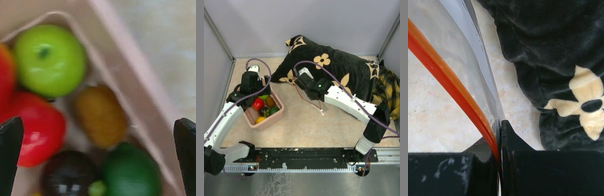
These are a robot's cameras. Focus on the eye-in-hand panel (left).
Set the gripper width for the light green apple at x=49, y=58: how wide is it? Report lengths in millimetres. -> About 71 mm
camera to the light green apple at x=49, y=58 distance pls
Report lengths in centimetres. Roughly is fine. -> About 27 cm
